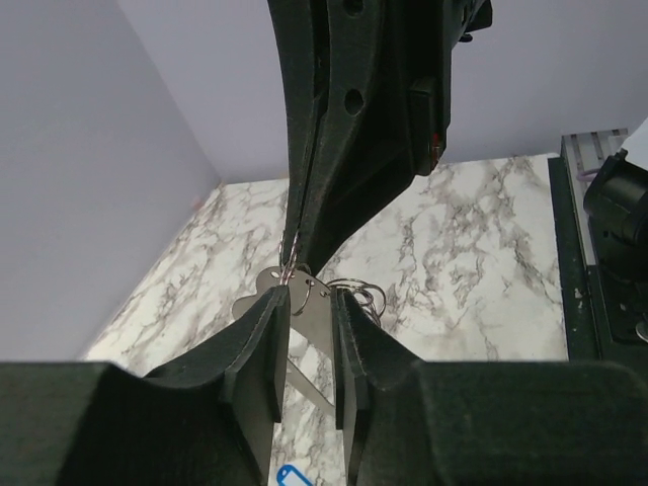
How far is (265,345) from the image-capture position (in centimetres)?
10.3

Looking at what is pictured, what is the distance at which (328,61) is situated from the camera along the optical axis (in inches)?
6.15

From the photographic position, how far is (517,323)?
1.504ft

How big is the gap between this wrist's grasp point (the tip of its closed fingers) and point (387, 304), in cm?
40.4

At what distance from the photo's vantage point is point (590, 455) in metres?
0.029

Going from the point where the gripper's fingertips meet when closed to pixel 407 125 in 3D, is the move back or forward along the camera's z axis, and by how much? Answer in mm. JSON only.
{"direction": "forward", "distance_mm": 28}

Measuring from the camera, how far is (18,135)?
0.583 metres

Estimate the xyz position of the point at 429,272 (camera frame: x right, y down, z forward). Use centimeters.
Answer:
(14.3, 3.5, 55.5)

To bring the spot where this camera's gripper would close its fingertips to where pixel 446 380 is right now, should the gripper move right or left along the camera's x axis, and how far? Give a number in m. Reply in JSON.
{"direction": "right", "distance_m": 0.017}

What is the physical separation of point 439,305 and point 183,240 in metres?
0.555

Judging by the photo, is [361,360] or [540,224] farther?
[540,224]

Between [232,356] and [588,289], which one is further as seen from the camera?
[588,289]

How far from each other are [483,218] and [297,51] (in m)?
0.512

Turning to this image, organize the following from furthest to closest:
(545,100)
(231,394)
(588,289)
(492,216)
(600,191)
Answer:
(545,100) → (492,216) → (588,289) → (600,191) → (231,394)

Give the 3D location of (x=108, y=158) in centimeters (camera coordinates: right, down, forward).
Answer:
(-39.7, -16.3, 71.5)

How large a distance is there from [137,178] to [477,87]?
647mm

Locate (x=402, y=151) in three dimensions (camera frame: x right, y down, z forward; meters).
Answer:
(0.036, -0.046, 0.190)

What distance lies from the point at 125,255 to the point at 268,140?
0.374 m

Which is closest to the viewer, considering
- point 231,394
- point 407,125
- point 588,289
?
point 231,394

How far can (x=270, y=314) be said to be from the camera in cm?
11.5

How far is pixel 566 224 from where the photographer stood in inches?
21.39

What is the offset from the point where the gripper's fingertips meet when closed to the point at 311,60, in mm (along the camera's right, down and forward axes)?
(0, -92, 5)

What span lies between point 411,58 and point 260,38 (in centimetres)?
63.9

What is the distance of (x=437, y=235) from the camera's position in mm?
605

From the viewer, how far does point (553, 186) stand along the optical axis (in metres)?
0.605

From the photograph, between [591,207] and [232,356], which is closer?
[232,356]

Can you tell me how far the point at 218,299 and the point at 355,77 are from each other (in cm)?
56.3
